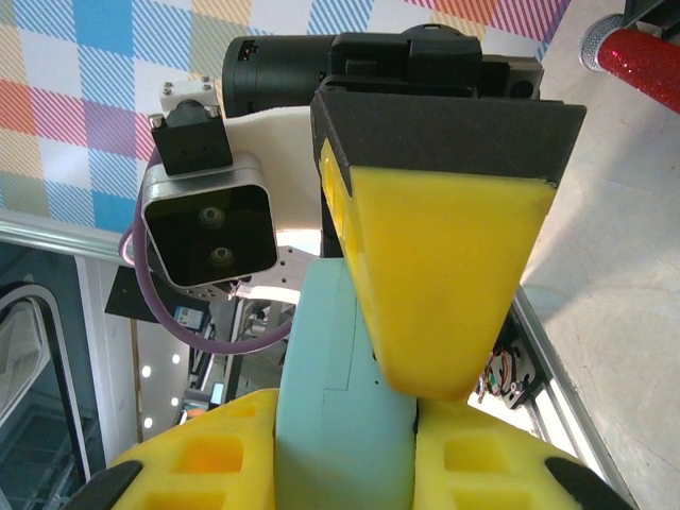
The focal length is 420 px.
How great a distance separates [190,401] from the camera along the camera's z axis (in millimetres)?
4066

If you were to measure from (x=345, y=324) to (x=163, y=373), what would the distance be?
18.457 feet

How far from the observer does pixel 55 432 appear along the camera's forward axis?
4201 mm

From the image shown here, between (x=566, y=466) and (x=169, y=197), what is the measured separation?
122mm

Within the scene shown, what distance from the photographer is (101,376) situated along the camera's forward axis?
4.42m

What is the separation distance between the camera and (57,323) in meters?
3.54

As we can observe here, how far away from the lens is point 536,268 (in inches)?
19.70

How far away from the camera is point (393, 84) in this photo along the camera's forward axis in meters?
0.12

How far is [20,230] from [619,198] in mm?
1000

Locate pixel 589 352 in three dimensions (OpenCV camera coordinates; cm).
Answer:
(23.8, 9.0, 38.8)

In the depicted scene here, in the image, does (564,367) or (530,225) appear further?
(564,367)

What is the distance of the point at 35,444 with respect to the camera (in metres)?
4.11

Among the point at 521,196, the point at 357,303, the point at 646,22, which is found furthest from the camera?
the point at 646,22

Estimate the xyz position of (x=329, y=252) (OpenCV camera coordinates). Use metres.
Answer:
(-0.002, -0.002, 0.157)

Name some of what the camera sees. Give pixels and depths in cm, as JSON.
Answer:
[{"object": "case", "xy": [340, 361], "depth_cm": 7.9}]

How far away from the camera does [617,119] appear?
0.42 meters

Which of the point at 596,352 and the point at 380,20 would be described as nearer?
the point at 596,352

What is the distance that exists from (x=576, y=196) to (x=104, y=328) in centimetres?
474.2
